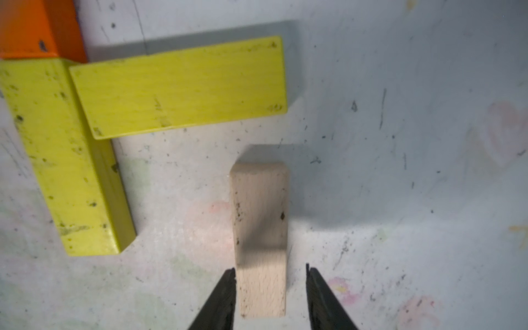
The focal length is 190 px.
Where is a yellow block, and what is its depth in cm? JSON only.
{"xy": [220, 83], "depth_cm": 8.2}
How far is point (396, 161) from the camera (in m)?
0.105
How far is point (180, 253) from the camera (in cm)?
11.9
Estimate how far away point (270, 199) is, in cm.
8.9
